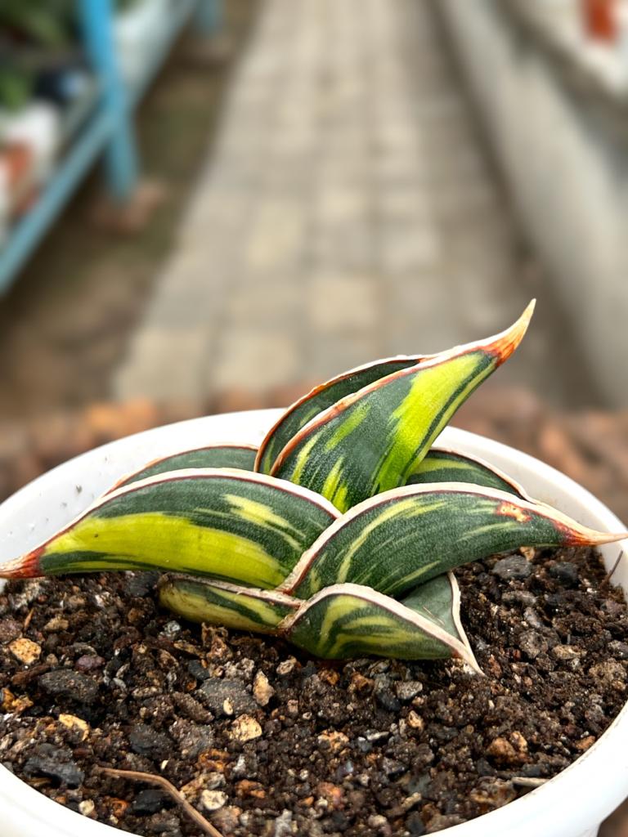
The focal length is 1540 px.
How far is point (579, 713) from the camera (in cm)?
26.6
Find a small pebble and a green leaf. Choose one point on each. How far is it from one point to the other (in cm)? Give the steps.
Small pebble: at (55, 765), depth ≈ 25.7 cm
Green leaf: at (388, 423), depth ≈ 27.1 cm
Gap across the image ≈ 8.0 cm
Depth gap = 27.1 - 25.7 = 1.4 cm
Distance = sqrt(gap across the image^2 + depth gap^2) = sqrt(8.0^2 + 1.4^2) = 8.1 cm
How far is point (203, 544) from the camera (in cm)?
26.7
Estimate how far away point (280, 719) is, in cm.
26.8
